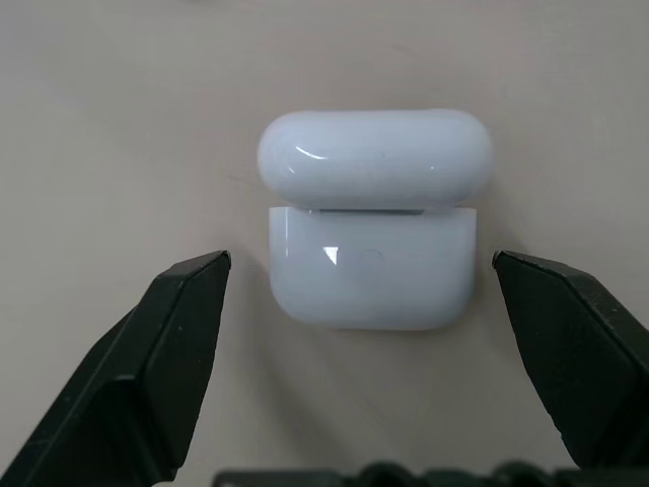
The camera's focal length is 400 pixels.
Is the camera closer to pixel [542, 347] than to pixel [352, 442]?
yes
depth from camera for pixel [377, 377]
[inches] Roughly is fine.
around 4 inches
How far is pixel [308, 392] from me, looking through this camera (inches)? Roughly is fine.
around 4 inches
What is the depth value of pixel [292, 317] (inches)? Roughly is fine.
around 4 inches
Based on this photo, what's the distance between pixel [363, 234] and pixel [352, 442] (inches)? Roughly is fine.
around 2 inches
What distance separates pixel [279, 320] from the camera (inches)? Roughly is fine.
around 4 inches
What distance separates pixel [363, 234] from the camera (inches)? Roughly is fine.
around 3 inches
